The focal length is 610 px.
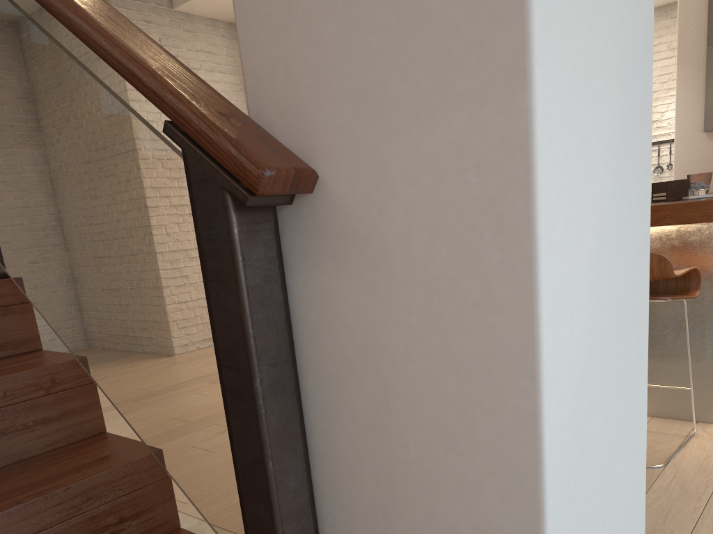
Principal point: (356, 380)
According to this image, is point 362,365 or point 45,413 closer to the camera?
point 362,365

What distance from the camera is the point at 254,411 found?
92 cm

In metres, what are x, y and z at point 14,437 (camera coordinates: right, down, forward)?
(-0.73, 0.12, 1.31)

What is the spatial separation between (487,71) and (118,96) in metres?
0.66

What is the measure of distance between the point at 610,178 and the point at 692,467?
1686mm

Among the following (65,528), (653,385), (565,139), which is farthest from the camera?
(653,385)

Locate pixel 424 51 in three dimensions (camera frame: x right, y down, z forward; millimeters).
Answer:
(78, -379, 700)

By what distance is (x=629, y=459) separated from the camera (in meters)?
1.02

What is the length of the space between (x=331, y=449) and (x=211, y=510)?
0.32 m

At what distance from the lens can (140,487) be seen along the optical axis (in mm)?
1269

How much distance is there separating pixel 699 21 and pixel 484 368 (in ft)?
14.5

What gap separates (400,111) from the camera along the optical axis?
740mm

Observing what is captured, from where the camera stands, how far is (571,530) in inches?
32.6

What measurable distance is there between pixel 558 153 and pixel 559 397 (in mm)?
289

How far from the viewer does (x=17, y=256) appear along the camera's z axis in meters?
1.40

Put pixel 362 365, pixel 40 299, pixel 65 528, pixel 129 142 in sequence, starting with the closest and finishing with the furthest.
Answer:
pixel 362 365 → pixel 129 142 → pixel 65 528 → pixel 40 299

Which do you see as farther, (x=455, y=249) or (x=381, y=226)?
(x=381, y=226)

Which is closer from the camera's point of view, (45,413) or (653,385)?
(45,413)

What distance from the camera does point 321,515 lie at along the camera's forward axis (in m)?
1.03

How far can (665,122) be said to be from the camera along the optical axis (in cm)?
652

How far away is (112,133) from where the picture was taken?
103 cm

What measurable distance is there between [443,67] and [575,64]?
0.16m

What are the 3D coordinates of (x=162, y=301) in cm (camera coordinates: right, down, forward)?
(-34, -14, 107)
